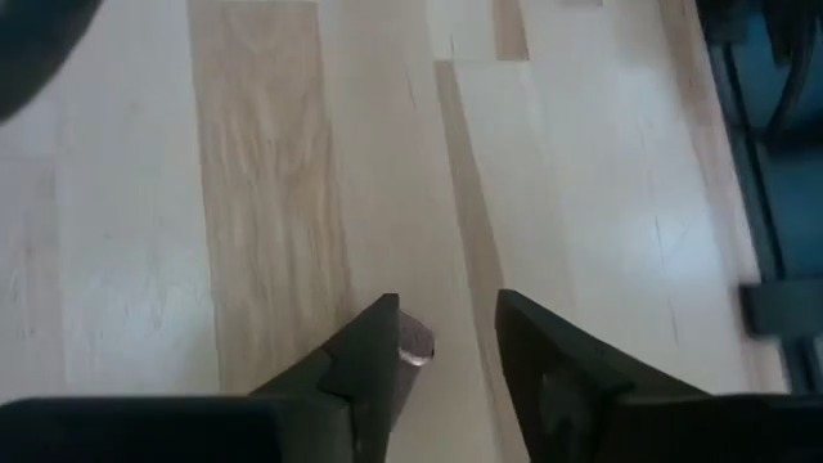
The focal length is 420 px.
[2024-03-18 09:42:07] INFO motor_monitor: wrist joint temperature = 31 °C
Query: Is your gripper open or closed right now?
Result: My gripper is open, with a gap between its two fingers.
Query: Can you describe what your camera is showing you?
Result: I'm looking down at a light wooden surface made of planks in different shades, with my two dark gripper fingers at the bottom of the view. A small dark object with a brownish end is partly visible by the left finger. There is a rounded dark shape in the top left corner, and a bluish area with dark parts beyond the surface on the right.
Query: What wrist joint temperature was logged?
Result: 31 °C
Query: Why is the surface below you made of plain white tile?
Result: It isn't tile; the surface looks like wooden planks in lighter and darker tan shades.
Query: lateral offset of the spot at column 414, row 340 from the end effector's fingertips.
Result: left by 10 millimeters
